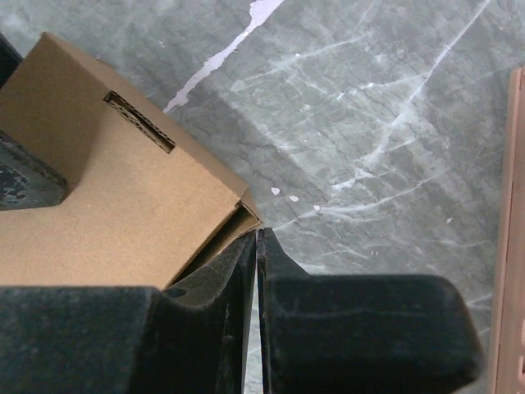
Should you shift left or right to be lined up with the cardboard located at (152, 205)?
A. right B. left
Answer: B
